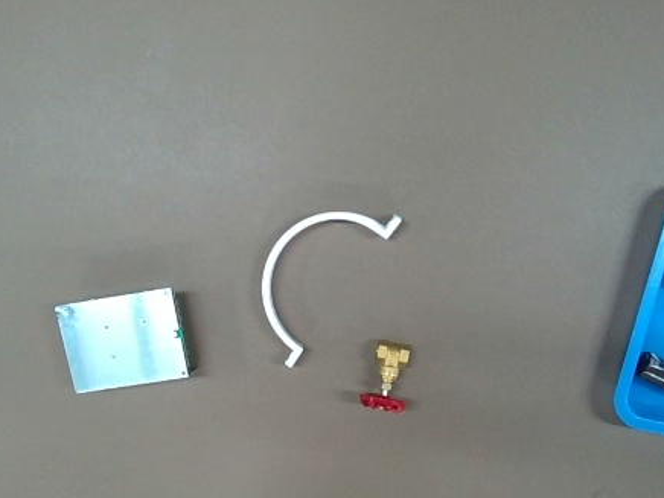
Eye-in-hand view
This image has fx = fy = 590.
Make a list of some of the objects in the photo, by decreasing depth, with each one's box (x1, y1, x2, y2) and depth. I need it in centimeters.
brass valve: [376, 341, 411, 396]; 63.6 cm
silver metal box: [55, 288, 193, 393]; 63.5 cm
white curved plastic part: [262, 212, 402, 367]; 61.4 cm

